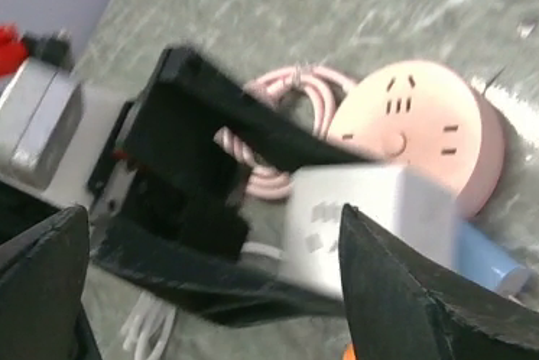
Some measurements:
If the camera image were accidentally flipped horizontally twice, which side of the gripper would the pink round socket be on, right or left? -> right
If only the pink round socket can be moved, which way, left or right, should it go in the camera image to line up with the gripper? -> left
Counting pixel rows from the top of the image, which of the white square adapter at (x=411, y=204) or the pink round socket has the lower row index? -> the pink round socket
